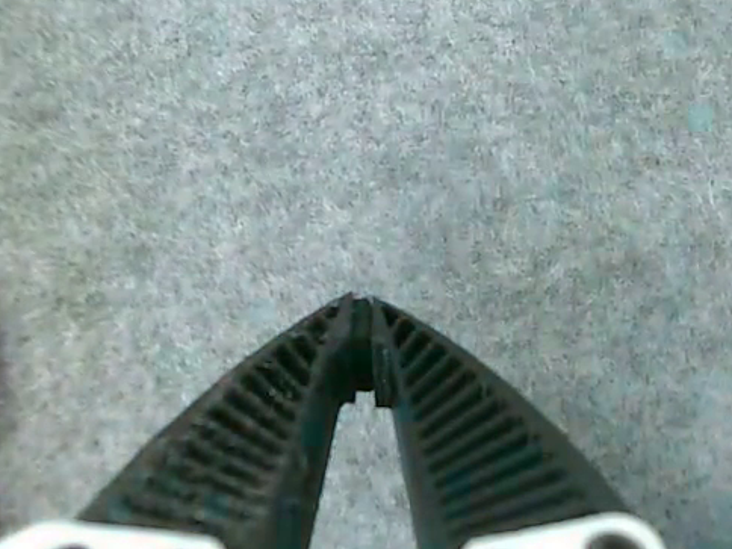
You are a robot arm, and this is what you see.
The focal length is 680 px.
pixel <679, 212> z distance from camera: 7 in
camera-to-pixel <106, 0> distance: 7 in
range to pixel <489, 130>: 7 in
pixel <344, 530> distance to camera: 7 in
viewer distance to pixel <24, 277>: 7 in
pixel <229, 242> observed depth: 7 in
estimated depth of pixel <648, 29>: 8 in
